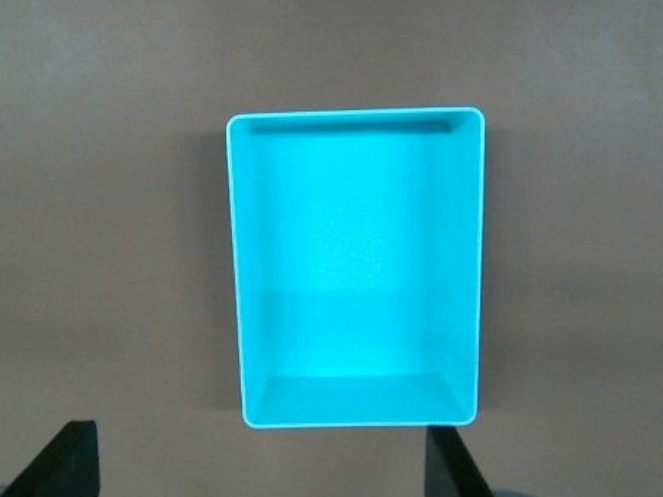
Estimate the camera's range to the spot at (272, 473). Use inches. Leave out the unit. 27.4
From this vantage point, how far off is the spot at (243, 168)? Use inches. Leave out the unit. 22.5
What's the depth to the spot at (10, 261)? Use inches. Leave out the unit. 25.0
Quick one: depth of the spot at (533, 218)? Use inches. Leave out the unit. 25.1
Which is the far one, the spot at (57, 468) or the spot at (425, 378)? spot at (425, 378)
Determine whether the spot at (486, 7) is positioned at a distance of less than 10 inches from the camera. no
